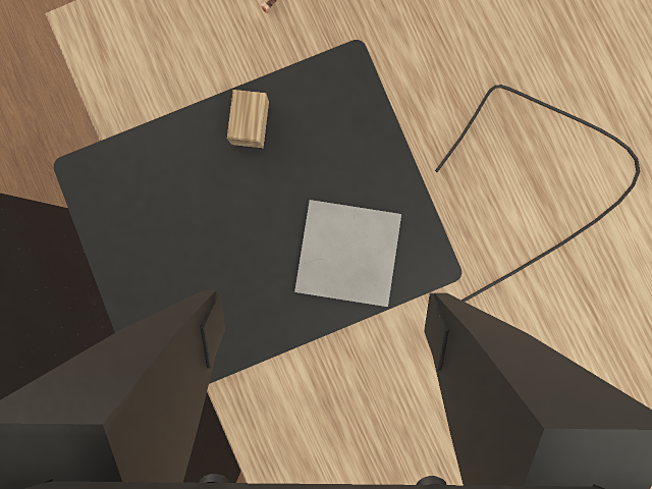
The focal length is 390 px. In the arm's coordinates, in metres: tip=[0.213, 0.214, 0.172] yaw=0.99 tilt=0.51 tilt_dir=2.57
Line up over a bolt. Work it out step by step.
Bolt: at (267, 5)
Where the gripper would land: (326, 281)
Error right in the picture ~ -0.062 m
Error up in the picture ~ 0.274 m
Picture right, in the arm's axes = (cos(yaw), sin(yaw)) = (cos(0.99), sin(0.99)) = (0.549, 0.836)
Picture up, in the arm's axes = (-sin(yaw), cos(yaw)) = (-0.836, 0.549)
Move = error right * picture right + error up * picture up = -0.062 * (0.549, 0.836) + 0.274 * (-0.836, 0.549) = (-0.263, 0.099) m
Goal = tip + move = (0.213, 0.214) + (-0.263, 0.099) = (-0.050, 0.313) m
Length of the move = sqrt((-0.263)**2 + 0.099**2) = 0.281 m
Already lined up (within 0.02 m)? 0.281 >= 0.02, so no
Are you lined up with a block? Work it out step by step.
Block: at (248, 118)
Where the gripper would land: (326, 281)
Error right in the picture ~ -0.075 m
Error up in the picture ~ 0.153 m
Picture right, in the arm's axes = (cos(yaw), sin(yaw)) = (cos(0.99), sin(0.99)) = (0.549, 0.836)
Picture up, in the arm's axes = (-sin(yaw), cos(yaw)) = (-0.836, 0.549)
Move = error right * picture right + error up * picture up = -0.075 * (0.549, 0.836) + 0.153 * (-0.836, 0.549) = (-0.169, 0.021) m
Goal = tip + move = (0.213, 0.214) + (-0.169, 0.021) = (0.044, 0.235) m
Length of the move = sqrt((-0.169)**2 + 0.021**2) = 0.170 m
Lined up (within 0.02 m)? 0.170 >= 0.02, so no
